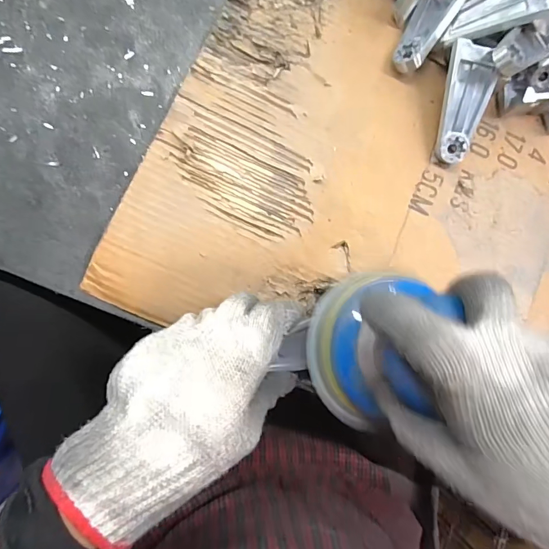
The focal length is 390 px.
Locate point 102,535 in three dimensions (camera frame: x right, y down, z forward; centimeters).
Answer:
(-8.3, 12.6, 19.9)

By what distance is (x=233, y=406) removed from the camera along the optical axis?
22.1cm

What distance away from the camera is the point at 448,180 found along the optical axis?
332mm

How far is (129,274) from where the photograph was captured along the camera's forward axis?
296 millimetres

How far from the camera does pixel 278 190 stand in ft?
1.035

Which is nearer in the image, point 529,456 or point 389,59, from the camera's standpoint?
point 529,456

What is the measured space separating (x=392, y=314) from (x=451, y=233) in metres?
0.165

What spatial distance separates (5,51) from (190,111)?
0.144 meters

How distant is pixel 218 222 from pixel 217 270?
0.124ft

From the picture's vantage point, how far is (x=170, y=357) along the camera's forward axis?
0.756 feet

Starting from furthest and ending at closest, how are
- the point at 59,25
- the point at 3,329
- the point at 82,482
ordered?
the point at 3,329 → the point at 59,25 → the point at 82,482

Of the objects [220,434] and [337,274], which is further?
[337,274]

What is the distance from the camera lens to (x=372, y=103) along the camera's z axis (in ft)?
1.064

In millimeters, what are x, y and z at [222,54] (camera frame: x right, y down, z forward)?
(-43, -182, 314)

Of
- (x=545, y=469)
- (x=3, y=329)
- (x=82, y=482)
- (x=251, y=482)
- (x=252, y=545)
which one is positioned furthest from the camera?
(x=251, y=482)

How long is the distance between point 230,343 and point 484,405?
0.135 m

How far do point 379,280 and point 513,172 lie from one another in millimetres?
176

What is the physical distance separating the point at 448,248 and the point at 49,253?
32.0 cm

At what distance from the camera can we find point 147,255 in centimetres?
29.7

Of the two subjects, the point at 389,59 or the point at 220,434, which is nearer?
the point at 220,434

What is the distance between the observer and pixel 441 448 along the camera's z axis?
0.688ft

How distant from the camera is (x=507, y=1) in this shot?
0.293 metres

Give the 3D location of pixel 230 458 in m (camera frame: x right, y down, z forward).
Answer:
(-0.025, 0.105, 0.230)
